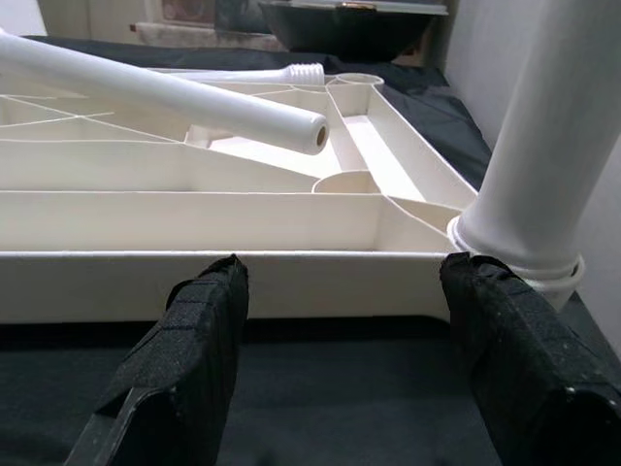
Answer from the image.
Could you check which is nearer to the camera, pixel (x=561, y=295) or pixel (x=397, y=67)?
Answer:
Pixel (x=561, y=295)
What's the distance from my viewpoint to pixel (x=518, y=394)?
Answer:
6.6 cm
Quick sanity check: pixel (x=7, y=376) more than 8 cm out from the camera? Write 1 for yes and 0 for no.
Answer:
1
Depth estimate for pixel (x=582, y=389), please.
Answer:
5.6 cm
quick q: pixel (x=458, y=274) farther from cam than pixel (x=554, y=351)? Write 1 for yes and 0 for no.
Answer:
1
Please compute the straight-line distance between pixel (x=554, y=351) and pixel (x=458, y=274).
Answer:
3.1 cm
